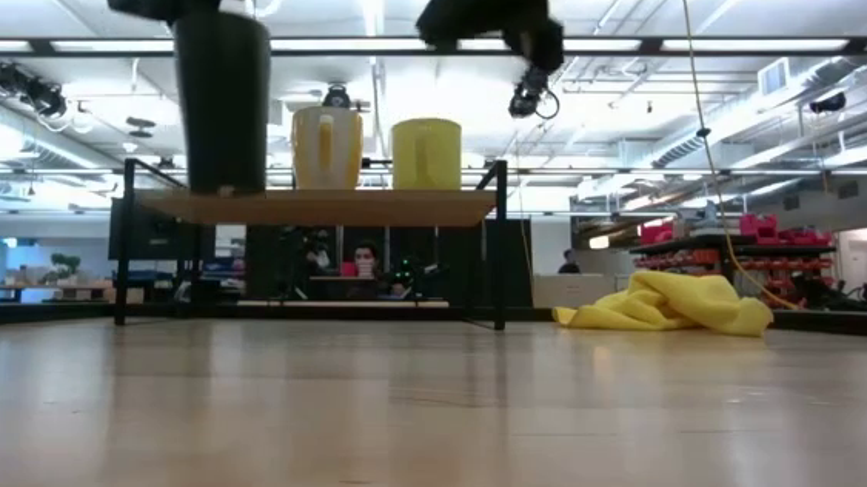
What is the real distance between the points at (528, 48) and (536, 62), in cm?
1.3
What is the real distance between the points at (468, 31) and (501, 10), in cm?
2.7
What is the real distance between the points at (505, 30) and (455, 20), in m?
0.040
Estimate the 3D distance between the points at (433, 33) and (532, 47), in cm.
11.3
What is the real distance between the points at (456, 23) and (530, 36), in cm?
5.4
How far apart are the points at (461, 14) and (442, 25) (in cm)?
1.3
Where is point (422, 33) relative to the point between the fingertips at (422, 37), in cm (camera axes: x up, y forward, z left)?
-0.1, -0.9, 0.1
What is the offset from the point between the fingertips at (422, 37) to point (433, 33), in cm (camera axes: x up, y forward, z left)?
0.0, -0.8, -0.6
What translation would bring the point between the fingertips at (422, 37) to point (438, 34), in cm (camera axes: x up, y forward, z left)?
0.3, 0.3, -1.0
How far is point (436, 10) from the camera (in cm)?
31.2
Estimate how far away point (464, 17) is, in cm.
32.9
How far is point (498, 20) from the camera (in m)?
0.322
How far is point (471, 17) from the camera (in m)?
0.328
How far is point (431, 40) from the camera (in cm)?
32.7
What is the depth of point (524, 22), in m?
0.328
